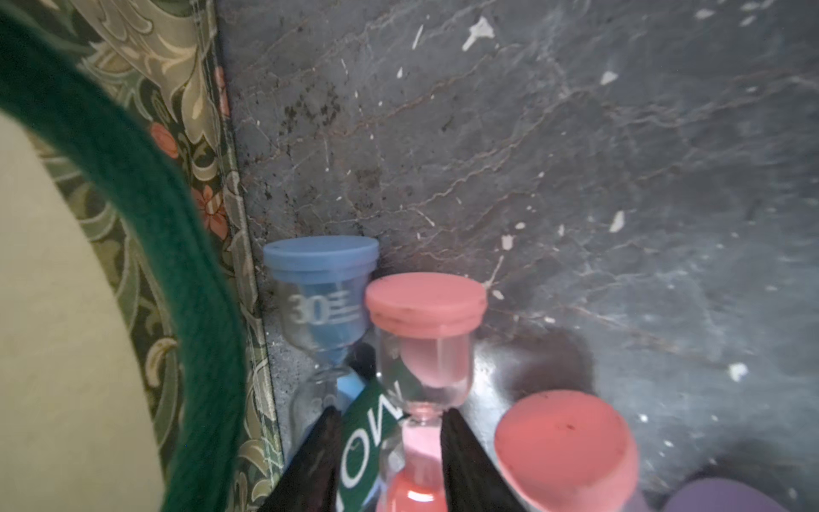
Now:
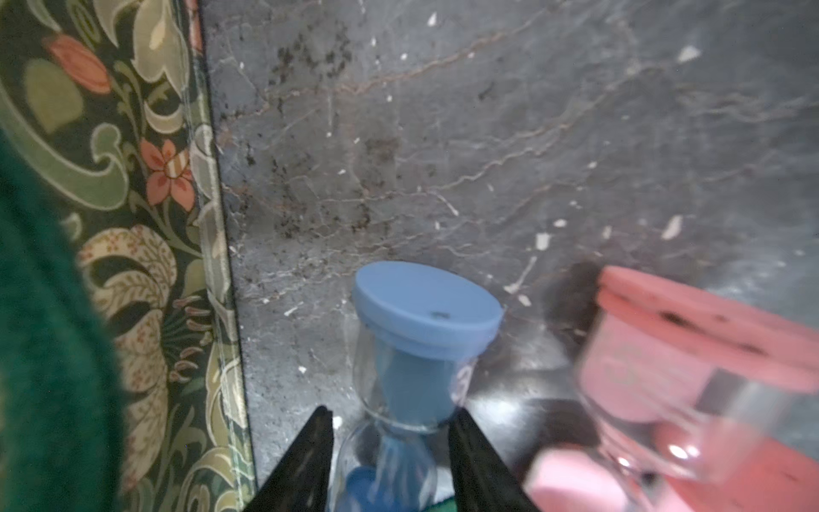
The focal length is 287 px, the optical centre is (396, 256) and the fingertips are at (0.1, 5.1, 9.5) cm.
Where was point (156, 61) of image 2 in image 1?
[197, 127]
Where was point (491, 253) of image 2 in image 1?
[465, 255]
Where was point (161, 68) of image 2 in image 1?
[201, 132]
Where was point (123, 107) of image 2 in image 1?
[184, 166]
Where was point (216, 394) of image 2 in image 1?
[249, 392]
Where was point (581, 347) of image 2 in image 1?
[551, 332]
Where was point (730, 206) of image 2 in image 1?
[665, 199]
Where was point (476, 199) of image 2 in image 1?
[448, 211]
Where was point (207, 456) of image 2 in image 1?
[244, 447]
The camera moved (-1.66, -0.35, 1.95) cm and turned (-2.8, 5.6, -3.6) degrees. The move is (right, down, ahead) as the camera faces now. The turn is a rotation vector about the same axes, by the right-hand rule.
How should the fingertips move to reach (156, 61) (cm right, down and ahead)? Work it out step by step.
Match in image 1: (197, 127)
Lens distortion: small
With the camera's turn undone = (197, 127) rotated by (2.8, -5.6, 3.6) degrees = (156, 84)
Parallax in y = 84 − 61 = 23 px
Pixels from centre = 84 − 256 = -172 px
Depth = (focal length × move down − pixels from centre × move ahead) / parallax = (287 × (-0.35) − (-172) × 1.95) / 23 = (-100.45 − (-335.4)) / 23 = 234.95 / 23 = 10.2 cm
Right of the camera ≈ -8.5 cm
Down from the camera ≈ -6.5 cm
From the fingertips = (right, down, depth) − fingertips = (-8.5, -6.5, 10.2) − (0.1, 5.1, 9.5) = (-8.6, -11.6, 0.7) cm
Between the fingers? no
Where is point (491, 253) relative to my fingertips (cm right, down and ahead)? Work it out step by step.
Match in image 1: (465, 255)
Lens distortion: small
With the camera's turn undone = (465, 255) rotated by (2.8, -5.6, 3.6) degrees = (436, 244)
Parallax in x = 436 − 491 = -55 px
Pixels from centre = 436 − 396 = 40 px
Depth = (focal length × move right − pixels from centre × move ahead) / parallax = (287 × (-1.66) − 40 × 1.95) / (-55) = (-476.42 − 78) / (-55) = -554.42 / (-55) = 10.1 cm
Right of the camera = (x − centre x) × depth / focal length = (491 − 396) × 10.1 / 287 = 3.3 cm
Down from the camera = (y − centre y) × depth / focal length = (253 − 256) × 10.1 / 287 = -0.1 cm
From the fingertips = (right, down, depth) − fingertips = (3.3, -0.1, 10.1) − (0.1, 5.1, 9.5) = (3.2, -5.2, 0.6) cm
Between the fingers? no
